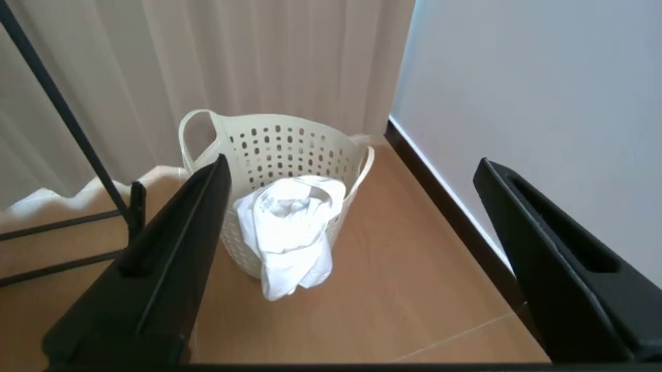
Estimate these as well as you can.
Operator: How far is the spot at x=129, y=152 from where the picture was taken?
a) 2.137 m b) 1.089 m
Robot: b
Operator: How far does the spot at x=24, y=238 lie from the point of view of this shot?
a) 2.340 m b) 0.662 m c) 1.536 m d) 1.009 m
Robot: d
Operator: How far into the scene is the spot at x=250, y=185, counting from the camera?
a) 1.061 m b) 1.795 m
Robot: a
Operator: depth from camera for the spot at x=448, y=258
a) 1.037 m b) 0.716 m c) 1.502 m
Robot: a
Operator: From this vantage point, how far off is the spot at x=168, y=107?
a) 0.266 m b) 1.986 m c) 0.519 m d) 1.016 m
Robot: d
